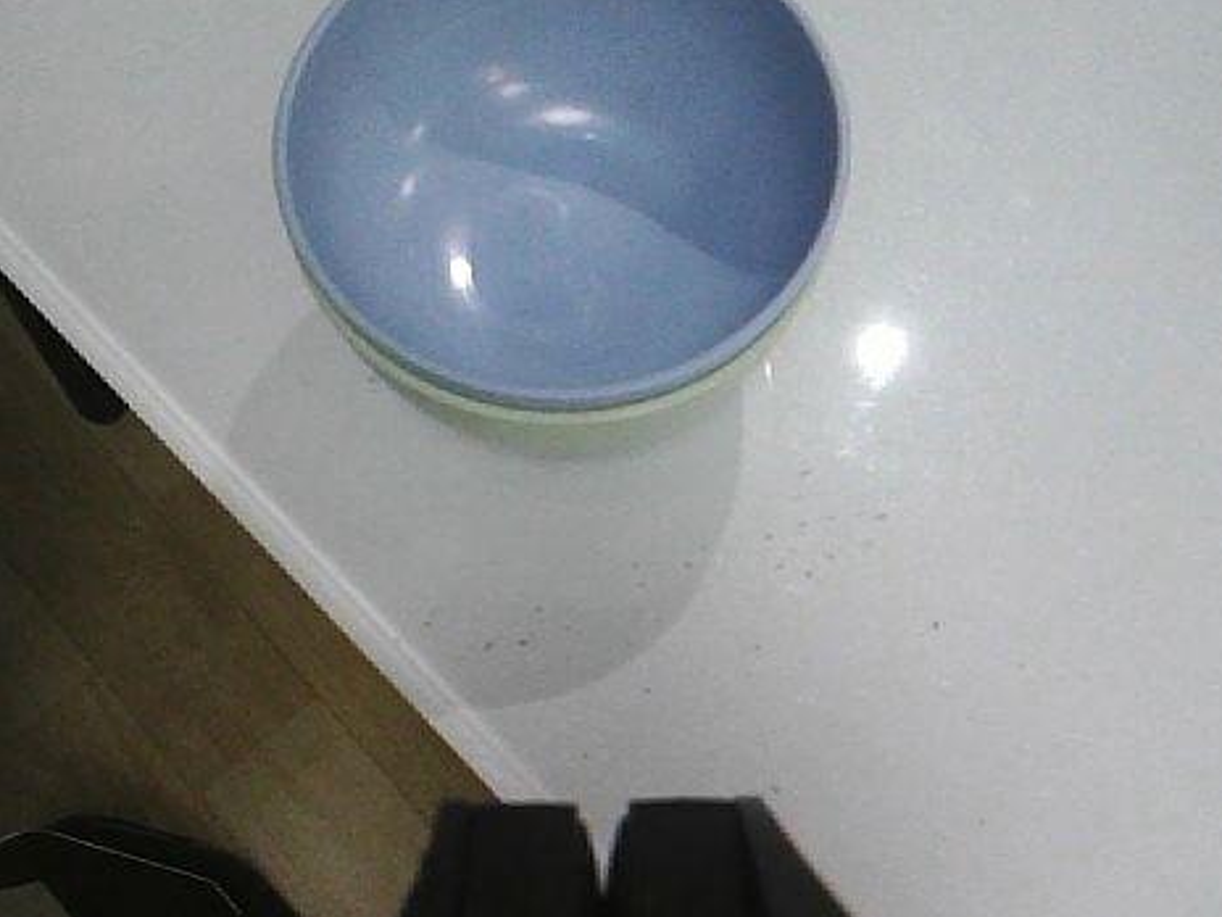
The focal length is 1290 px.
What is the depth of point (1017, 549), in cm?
34.3
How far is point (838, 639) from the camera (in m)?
0.33
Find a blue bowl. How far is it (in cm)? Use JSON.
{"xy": [562, 159], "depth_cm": 36.2}
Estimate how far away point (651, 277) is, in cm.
35.2
